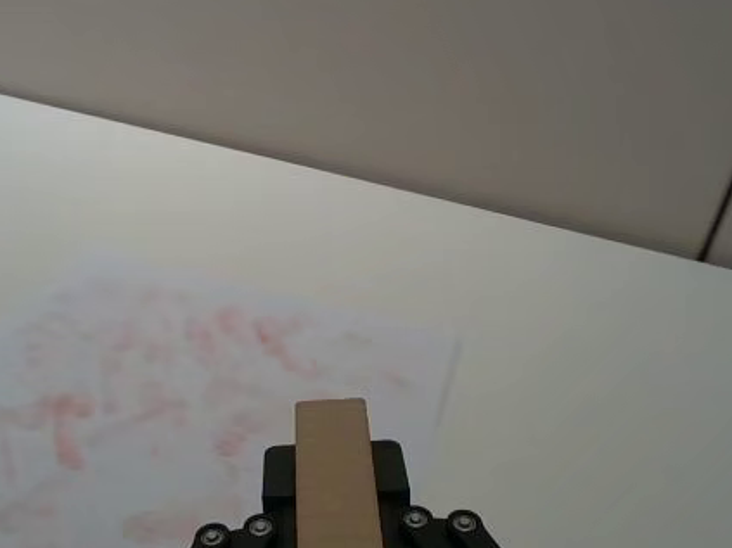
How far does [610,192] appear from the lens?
42.3 cm

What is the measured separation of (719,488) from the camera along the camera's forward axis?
0.276m

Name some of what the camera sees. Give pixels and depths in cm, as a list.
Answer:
- stamp [338,512]: 14.4 cm

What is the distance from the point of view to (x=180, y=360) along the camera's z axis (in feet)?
0.998

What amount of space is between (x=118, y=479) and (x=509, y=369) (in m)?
0.179

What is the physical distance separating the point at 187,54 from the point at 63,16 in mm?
112

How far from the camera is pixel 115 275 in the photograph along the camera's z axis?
35.3 centimetres

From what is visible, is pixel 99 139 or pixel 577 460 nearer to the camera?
pixel 577 460

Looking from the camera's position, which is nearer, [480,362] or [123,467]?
[123,467]

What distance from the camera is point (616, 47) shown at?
1.255ft

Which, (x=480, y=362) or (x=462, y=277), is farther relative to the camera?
(x=462, y=277)

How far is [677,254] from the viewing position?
0.427 meters

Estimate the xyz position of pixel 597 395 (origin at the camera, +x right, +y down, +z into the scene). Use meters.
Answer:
(0.104, 0.055, 0.314)

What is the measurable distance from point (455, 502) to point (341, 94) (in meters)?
0.289

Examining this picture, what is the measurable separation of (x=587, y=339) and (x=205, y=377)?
187 mm

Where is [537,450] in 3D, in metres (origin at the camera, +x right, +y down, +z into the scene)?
(0.070, 0.072, 0.283)

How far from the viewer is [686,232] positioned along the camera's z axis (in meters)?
0.419

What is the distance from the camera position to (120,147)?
49.0 cm
